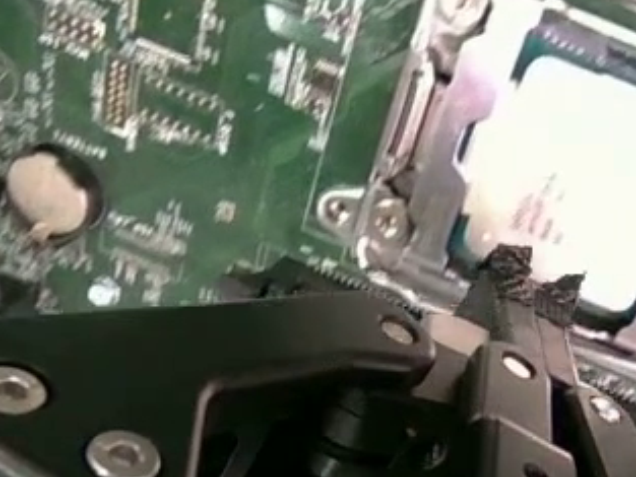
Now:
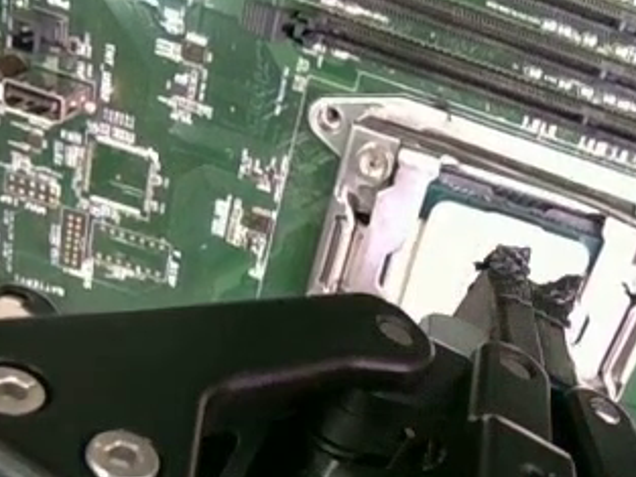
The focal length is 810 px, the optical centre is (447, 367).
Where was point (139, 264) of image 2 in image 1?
[187, 125]
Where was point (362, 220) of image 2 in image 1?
[443, 79]
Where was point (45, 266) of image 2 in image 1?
[86, 123]
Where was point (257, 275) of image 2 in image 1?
[318, 145]
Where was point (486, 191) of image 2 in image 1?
[598, 50]
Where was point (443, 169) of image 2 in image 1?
[547, 16]
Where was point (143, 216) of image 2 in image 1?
[193, 66]
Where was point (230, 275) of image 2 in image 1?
[288, 144]
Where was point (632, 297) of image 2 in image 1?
out of view
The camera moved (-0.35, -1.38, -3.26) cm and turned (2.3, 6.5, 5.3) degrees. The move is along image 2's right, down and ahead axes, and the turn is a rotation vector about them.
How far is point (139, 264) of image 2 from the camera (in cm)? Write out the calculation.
In image 1: (187, 125)
Lens distortion: small
With the camera's turn undone = (187, 125) rotated by (-2.3, -6.5, -5.3) degrees = (64, 180)
Parallax in y = 180 - 264 = -84 px
Pixels from centre = 180 - 367 = -187 px
Depth = (focal length · move down - pixels from centre · move ahead) / parallax = (810 · (-1.38) - (-187) · (-3.26)) / (-84) = (-1117.8 - 609.62) / (-84) = -1727.42 / (-84) = 20.6 cm
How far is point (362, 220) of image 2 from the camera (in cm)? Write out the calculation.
In image 1: (443, 79)
Lens distortion: small
With the camera's turn undone = (443, 79) rotated by (-2.3, -6.5, -5.3) degrees = (326, 119)
Parallax in y = 119 - 220 = -101 px
Pixels from centre = 119 - 367 = -248 px
Depth = (focal length · move down - pixels from centre · move ahead) / parallax = (810 · (-1.38) - (-248) · (-3.26)) / (-101) = (-1117.8 - 808.48) / (-101) = -1926.28 / (-101) = 19.1 cm
